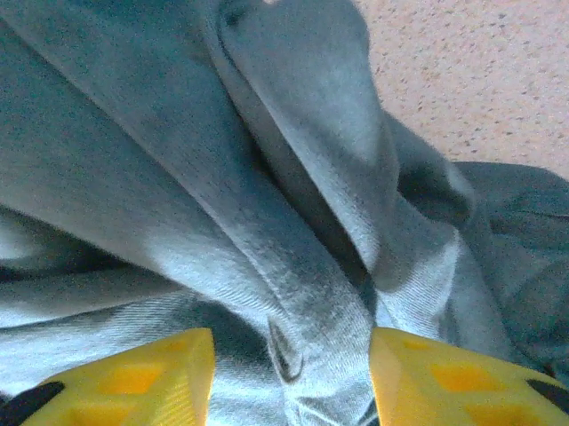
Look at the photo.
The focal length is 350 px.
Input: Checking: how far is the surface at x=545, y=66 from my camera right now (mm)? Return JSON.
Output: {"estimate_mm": 248}
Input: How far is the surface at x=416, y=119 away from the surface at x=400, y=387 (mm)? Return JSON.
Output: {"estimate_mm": 240}
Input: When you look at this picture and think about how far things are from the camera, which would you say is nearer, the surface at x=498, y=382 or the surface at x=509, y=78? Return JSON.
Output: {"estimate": "surface at x=498, y=382"}
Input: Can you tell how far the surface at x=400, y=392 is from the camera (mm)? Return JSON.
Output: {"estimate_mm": 71}
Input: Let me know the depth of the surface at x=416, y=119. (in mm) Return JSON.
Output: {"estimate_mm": 269}
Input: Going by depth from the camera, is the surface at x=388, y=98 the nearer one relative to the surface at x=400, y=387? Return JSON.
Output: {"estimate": false}
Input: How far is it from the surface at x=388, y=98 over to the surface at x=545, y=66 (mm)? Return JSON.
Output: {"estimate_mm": 109}
